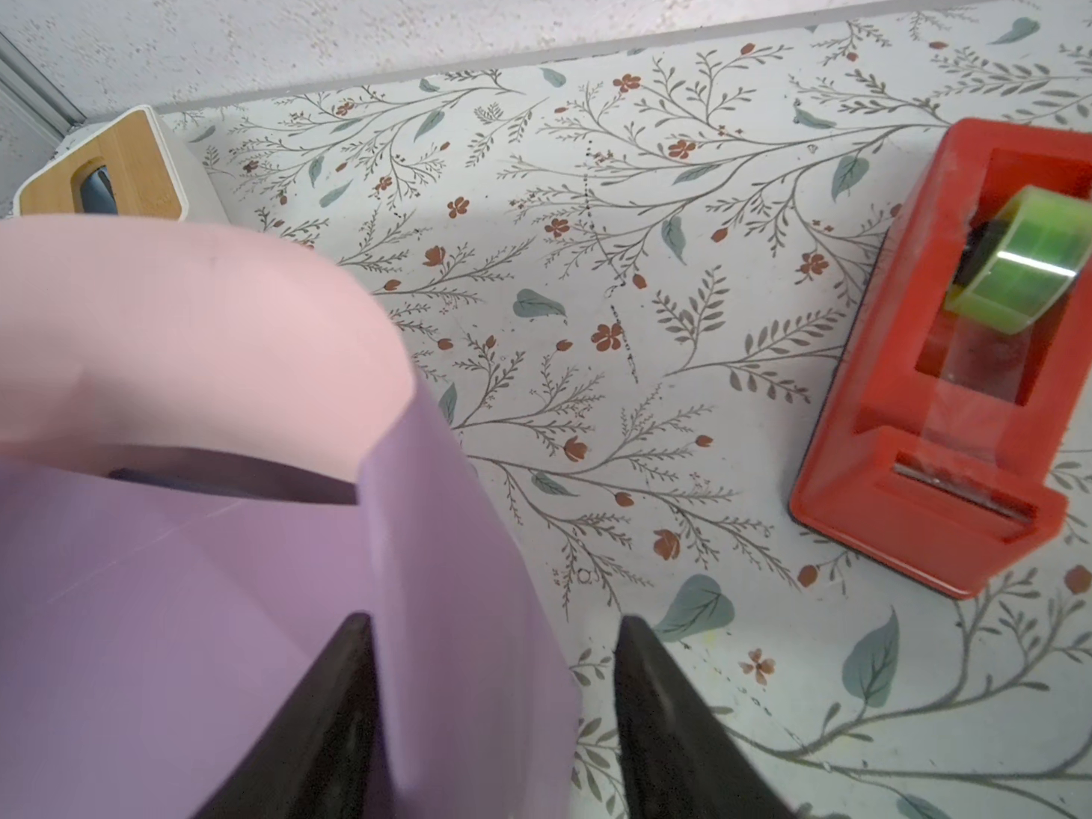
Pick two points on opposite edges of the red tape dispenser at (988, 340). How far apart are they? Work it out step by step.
True size ≈ 15.9 cm
Edges: (904, 572), (1065, 132)
Size in the image = √((1065 − 904)² + (572 − 132)²) = 469 px
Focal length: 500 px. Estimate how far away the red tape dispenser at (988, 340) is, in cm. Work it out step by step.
Depth = focal length × true size / size in the image = 500 × 15.9 / 469 = 17.0 cm
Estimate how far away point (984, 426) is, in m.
0.151
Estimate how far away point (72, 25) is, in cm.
50.9
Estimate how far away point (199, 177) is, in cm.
40.7
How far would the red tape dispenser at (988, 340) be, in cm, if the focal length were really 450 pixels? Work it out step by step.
Depth = focal length × true size / size in the image = 450 × 15.9 / 469 = 15.3 cm
